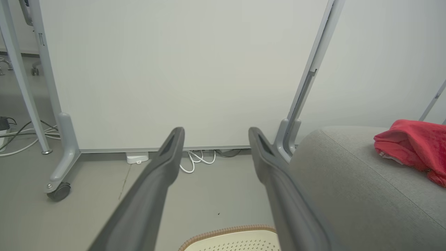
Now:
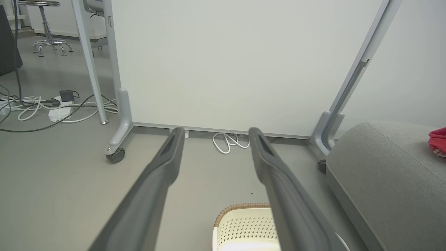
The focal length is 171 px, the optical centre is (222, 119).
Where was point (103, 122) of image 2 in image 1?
[46, 151]
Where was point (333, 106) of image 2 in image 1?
[290, 114]
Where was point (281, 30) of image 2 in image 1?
[233, 45]
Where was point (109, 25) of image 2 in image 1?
[41, 43]
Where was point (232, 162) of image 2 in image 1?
[197, 181]
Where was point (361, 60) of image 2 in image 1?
[310, 70]
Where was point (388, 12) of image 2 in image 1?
[329, 25]
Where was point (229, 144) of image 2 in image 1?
[194, 161]
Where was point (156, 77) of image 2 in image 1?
[102, 97]
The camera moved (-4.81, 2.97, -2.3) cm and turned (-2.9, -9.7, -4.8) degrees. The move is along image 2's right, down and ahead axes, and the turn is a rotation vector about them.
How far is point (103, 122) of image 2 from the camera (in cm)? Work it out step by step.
Same point in image 1: (46, 151)
Lens distortion: too large to triangulate
Estimated depth ≈ 88.5 cm
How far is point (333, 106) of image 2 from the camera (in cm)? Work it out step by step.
Same point in image 1: (290, 114)
Lens distortion: small
With the camera's turn undone = (290, 114) rotated by (2.9, 9.7, 4.8) degrees = (327, 112)
Disparity in x = 327 − 333 = -6 px, too small to triangulate
Estimated depth ≈ 82.8 cm
